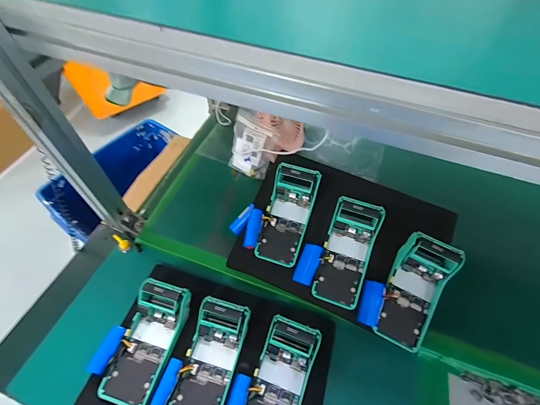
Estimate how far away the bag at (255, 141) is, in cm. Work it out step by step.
Endpoints: (252, 111), (252, 177)
Actual size ~ 14.7 cm
Size in pixels = 177 - 111 = 66 px
Focal length ~ 290 px
Depth = focal length * actual size / size in pixels = 290 * 14.7 / 66 = 64.6 cm
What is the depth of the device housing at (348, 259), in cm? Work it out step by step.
Endpoints: (363, 201), (330, 303)
Actual size ~ 18.2 cm
Size in pixels = sqrt((363 - 330)**2 + (303 - 201)**2) = 107 px
Depth = focal length * actual size / size in pixels = 290 * 18.2 / 107 = 49.3 cm
